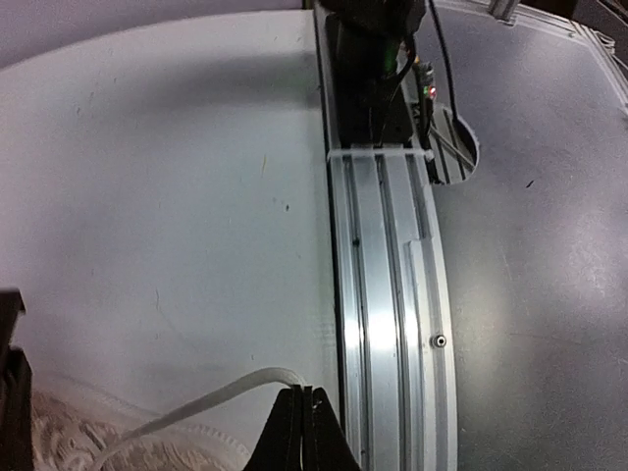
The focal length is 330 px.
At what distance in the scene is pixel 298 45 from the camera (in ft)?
1.20

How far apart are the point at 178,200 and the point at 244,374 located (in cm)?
16.3

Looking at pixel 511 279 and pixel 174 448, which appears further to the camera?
pixel 511 279

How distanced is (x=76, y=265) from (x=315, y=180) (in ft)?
0.80

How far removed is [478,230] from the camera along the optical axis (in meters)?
0.28

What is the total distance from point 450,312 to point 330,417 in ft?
0.69

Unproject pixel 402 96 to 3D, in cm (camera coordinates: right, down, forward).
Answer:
(10.1, -13.8, 32.0)

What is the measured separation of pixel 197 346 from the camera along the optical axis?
0.810 ft

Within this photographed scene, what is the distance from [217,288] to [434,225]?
19.0cm

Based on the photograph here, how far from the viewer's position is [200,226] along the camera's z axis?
0.927 feet

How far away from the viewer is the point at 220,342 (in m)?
0.25

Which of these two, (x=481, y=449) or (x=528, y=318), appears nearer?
(x=481, y=449)

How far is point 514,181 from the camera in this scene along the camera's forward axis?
29.4 centimetres

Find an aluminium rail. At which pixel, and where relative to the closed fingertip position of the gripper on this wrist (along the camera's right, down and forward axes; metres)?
[392,294], offset (0.068, 0.000, 0.160)

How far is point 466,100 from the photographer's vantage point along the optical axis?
32.8 centimetres

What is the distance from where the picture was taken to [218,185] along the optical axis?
296mm

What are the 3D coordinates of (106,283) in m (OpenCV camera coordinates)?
(-0.179, 0.048, 0.262)

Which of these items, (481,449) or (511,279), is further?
(511,279)
